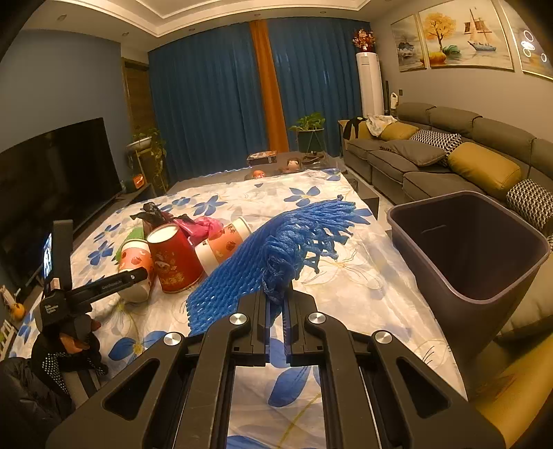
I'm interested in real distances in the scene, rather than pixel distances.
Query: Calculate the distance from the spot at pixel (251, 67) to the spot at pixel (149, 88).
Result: Approximately 1.63 m
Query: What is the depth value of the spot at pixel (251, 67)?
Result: Approximately 2.43 m
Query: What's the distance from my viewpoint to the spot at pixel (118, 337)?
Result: Approximately 0.20 m
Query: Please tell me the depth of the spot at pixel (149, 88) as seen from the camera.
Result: Approximately 2.39 m
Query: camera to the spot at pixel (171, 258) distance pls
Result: Approximately 0.25 m
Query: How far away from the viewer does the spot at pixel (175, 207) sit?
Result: Approximately 0.54 m
